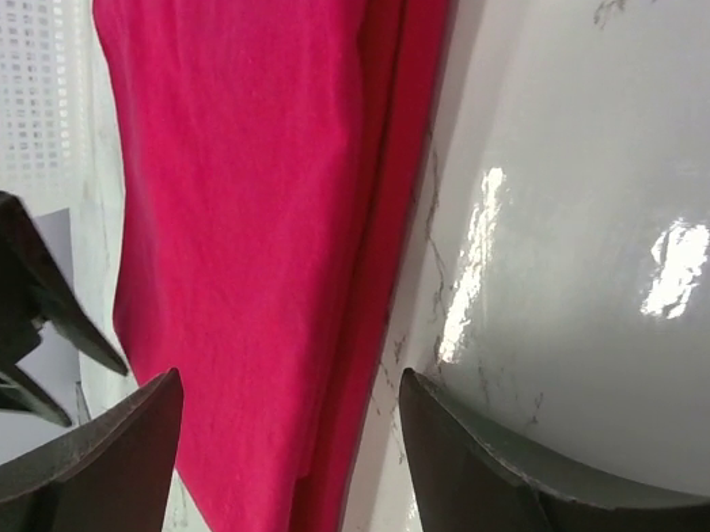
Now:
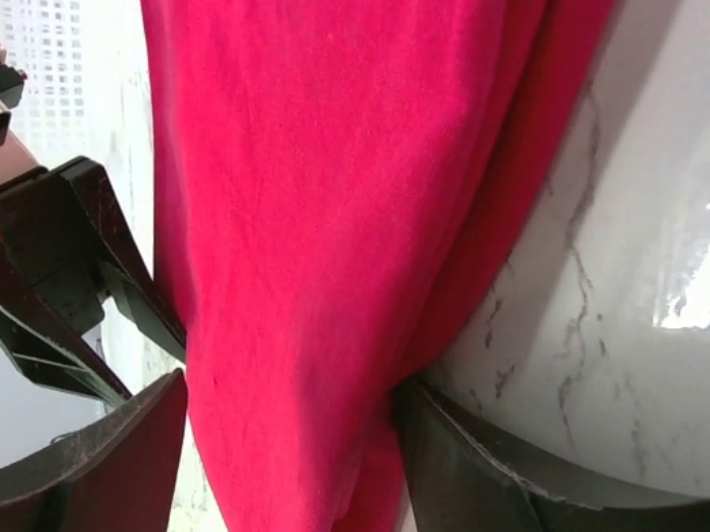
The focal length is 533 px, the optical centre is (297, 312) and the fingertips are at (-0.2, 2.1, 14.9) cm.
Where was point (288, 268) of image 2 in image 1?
[240, 278]
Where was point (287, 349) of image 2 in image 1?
[241, 345]
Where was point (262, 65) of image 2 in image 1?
[207, 116]
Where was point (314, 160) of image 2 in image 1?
[252, 188]
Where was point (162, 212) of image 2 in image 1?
[130, 245]
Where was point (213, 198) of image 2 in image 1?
[175, 228]
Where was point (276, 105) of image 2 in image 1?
[220, 147]
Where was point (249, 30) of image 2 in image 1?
[195, 89]
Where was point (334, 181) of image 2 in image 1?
[267, 205]
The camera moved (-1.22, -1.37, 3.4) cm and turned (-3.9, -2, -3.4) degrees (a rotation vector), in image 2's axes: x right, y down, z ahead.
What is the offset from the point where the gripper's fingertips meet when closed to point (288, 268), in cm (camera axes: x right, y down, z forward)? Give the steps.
In image 1: (240, 278)
Lens distortion: small
Without the rotation = (240, 278) rotated by (3.9, 2, 3.4) degrees = (262, 239)
Shift in y = 239 - 268 = -29 px
Pixels from centre = 239 - 312 = -73 px
Depth = (focal length · move down - pixels from centre · move ahead) / shift = (533 · (-1.37) - (-73) · 3.4) / (-29) = (-730.21 - (-248.2)) / (-29) = -482.01 / (-29) = 16.6 cm
Right of the camera = (x - centre x) · depth / focal length = (288 - 297) · 16.6 / 533 = -0.3 cm
Down from the camera = (y - centre y) · depth / focal length = (268 - 312) · 16.6 / 533 = -1.4 cm
Offset = (right, down, depth) - fingertips = (-0.3, -1.4, 16.6) - (-0.2, 2.1, 14.9) = (-0.1, -3.5, 1.7) cm
Between the fingers? no
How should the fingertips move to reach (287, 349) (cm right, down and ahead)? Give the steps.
In image 1: (241, 345)
Lens distortion: small
Without the rotation = (241, 345) rotated by (3.9, 2, 3.4) degrees = (259, 306)
Shift in y = 306 - 349 = -43 px
Pixels from centre = 306 - 312 = -6 px
Depth = (focal length · move down - pixels from centre · move ahead) / shift = (533 · (-1.37) - (-6) · 3.4) / (-43) = (-730.21 - (-20.4)) / (-43) = -709.81 / (-43) = 16.5 cm
Right of the camera = (x - centre x) · depth / focal length = (287 - 297) · 16.5 / 533 = -0.3 cm
Down from the camera = (y - centre y) · depth / focal length = (349 - 312) · 16.5 / 533 = 1.1 cm
Offset = (right, down, depth) - fingertips = (-0.3, 1.1, 16.5) - (-0.2, 2.1, 14.9) = (-0.1, -1.0, 1.6) cm
Between the fingers? no
